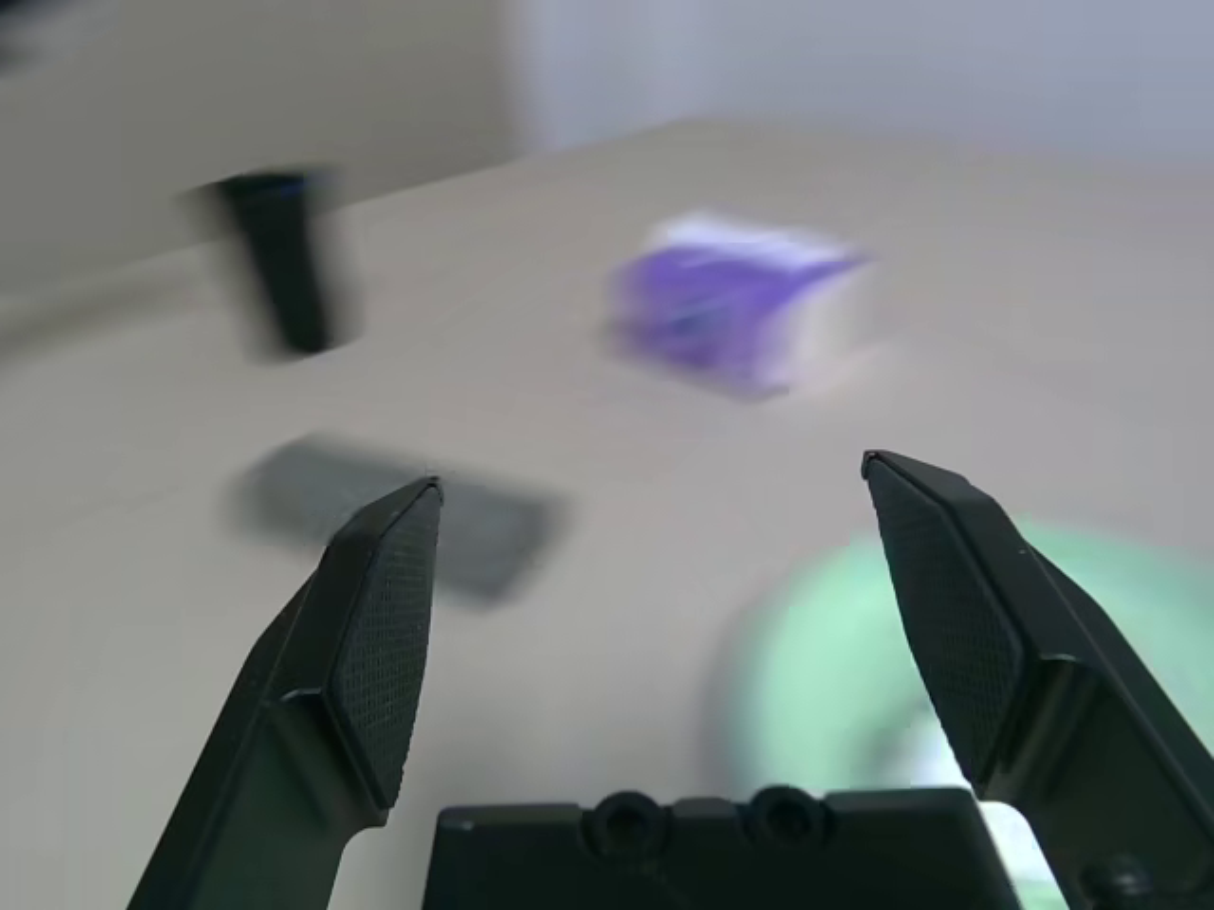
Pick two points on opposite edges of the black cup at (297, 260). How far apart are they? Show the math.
Actual span ≈ 12.9 cm
Opposite edges: (258, 172), (335, 343)
Apparent span = sqrt((335 - 258)^2 + (343 - 172)^2) = 188 px
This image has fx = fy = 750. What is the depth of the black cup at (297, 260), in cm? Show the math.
Depth = focal length * actual span / apparent span = 750 * 12.9 / 188 = 51.5 cm
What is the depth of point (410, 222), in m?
0.817
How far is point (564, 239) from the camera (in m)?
0.735
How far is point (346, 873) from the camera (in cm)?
23.3
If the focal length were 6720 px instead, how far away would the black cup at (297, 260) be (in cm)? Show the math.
Depth = focal length * actual span / apparent span = 6720 * 12.9 / 188 = 461.1 cm
